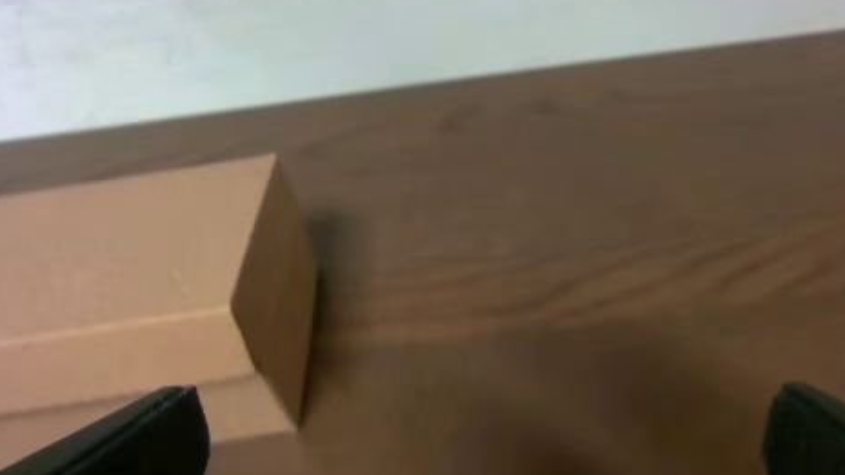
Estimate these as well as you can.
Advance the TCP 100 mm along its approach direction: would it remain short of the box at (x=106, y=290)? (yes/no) Yes
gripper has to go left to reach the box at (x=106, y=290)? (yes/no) Yes
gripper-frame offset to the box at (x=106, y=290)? Left 179 mm, then down 77 mm, then forward 164 mm
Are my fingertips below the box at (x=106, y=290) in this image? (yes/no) Yes
